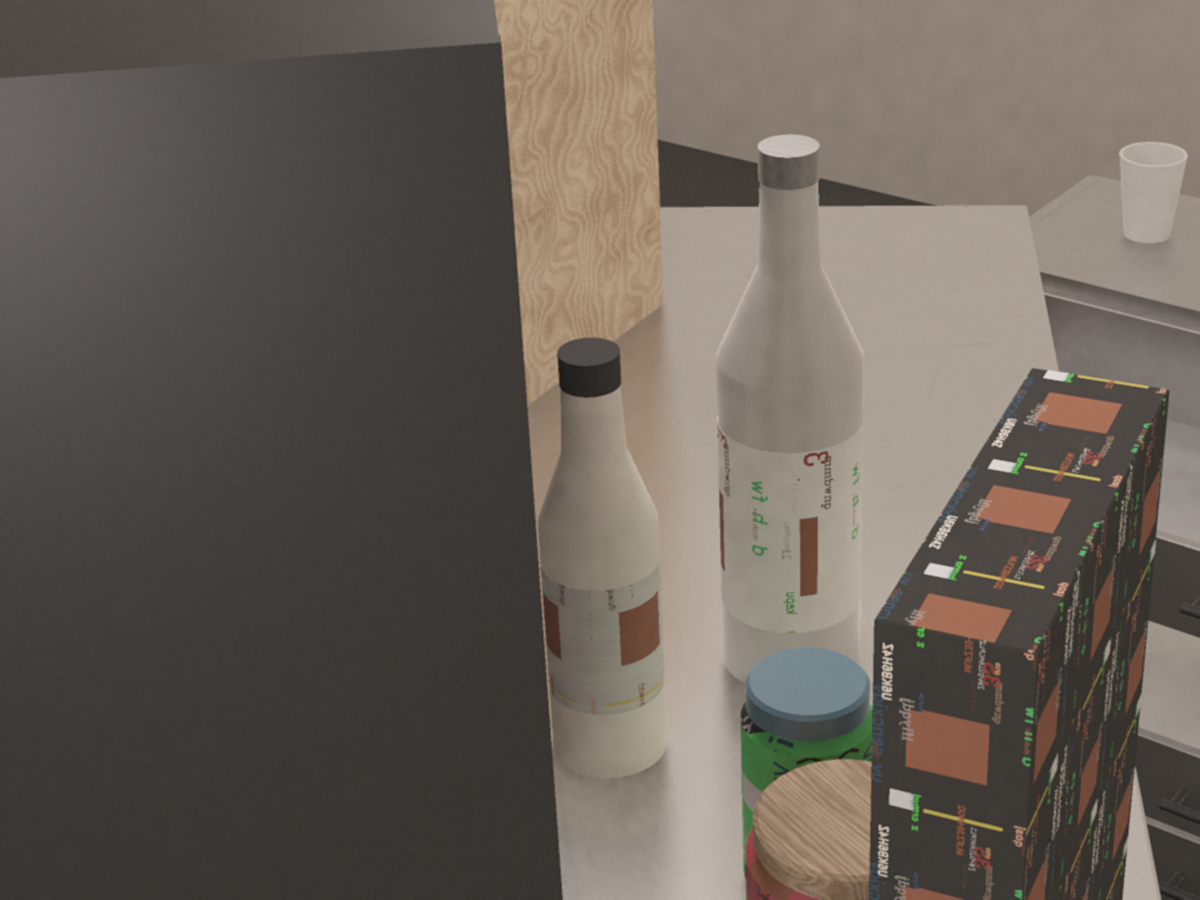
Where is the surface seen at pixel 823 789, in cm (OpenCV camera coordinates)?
(9.7, 14.7, 93.9)

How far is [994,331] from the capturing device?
1541mm

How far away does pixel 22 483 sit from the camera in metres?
0.692

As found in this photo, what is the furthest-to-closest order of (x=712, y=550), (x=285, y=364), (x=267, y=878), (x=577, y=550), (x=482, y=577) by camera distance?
(x=712, y=550)
(x=577, y=550)
(x=267, y=878)
(x=482, y=577)
(x=285, y=364)

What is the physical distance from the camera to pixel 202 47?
0.644m

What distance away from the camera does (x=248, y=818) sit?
0.764 m

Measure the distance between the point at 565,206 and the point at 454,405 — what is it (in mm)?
783

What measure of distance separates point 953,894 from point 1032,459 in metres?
0.164

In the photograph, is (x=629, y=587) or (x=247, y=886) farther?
(x=629, y=587)

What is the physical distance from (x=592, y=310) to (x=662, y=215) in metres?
0.254

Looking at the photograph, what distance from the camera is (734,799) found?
1096 mm

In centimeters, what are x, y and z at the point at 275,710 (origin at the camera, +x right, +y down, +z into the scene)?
(-11.1, 8.9, 74.2)

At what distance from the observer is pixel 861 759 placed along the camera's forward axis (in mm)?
981

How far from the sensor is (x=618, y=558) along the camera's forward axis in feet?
3.454

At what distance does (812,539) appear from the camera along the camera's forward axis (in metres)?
1.125

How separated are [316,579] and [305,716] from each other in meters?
0.056

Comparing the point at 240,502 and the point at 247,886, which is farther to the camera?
the point at 247,886
